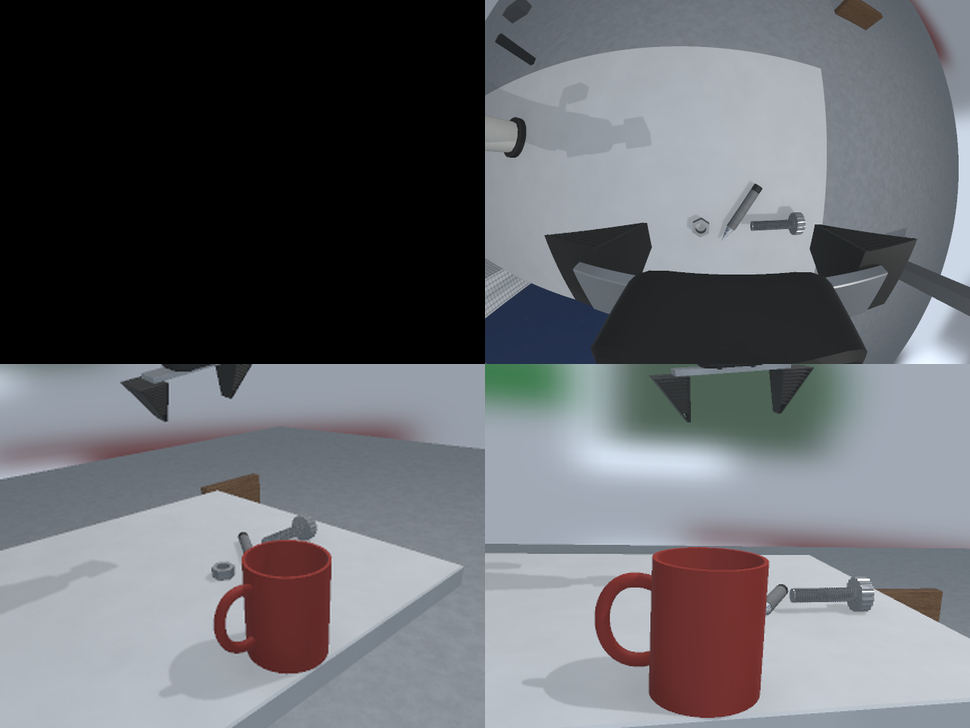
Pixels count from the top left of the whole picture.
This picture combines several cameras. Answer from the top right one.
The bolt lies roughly 225 millimeters from the fingertips.
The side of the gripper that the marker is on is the right.
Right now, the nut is 203 millimeters from the gripper tips.
